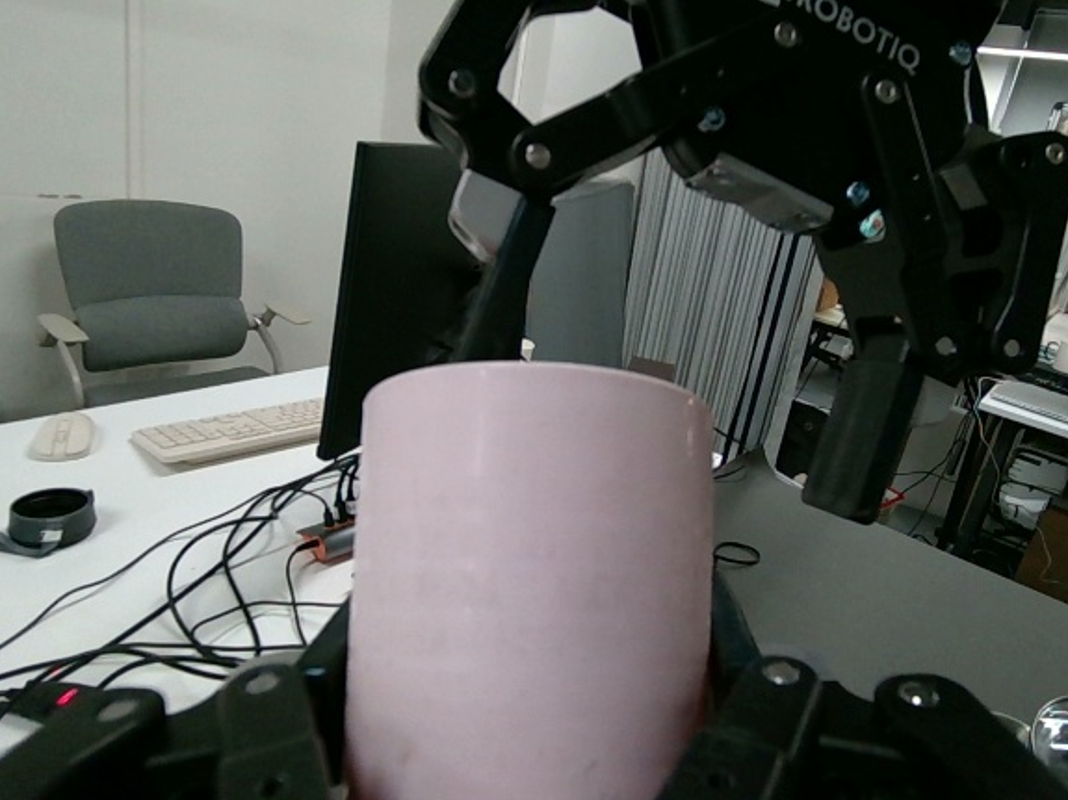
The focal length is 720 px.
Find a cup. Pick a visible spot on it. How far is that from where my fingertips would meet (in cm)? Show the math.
Where the fingertips would meet: at (546, 634), depth ≈ 16.4 cm
Cup: at (534, 550), depth ≈ 10.5 cm
Ahead = object depth - fingertip depth = 10.5 - 16.4 = -5.9 cm
Right of the fingertips ≈ 0.2 cm
Down from the fingertips ≈ -3.5 cm
Distance = sqrt(ahead^2 + right^2 + down^2) = sqrt((-5.9)^2 + 0.2^2 + (-3.5)^2) = 6.9 cm
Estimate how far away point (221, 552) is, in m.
0.789
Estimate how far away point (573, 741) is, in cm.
10.2
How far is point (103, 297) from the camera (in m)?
1.856
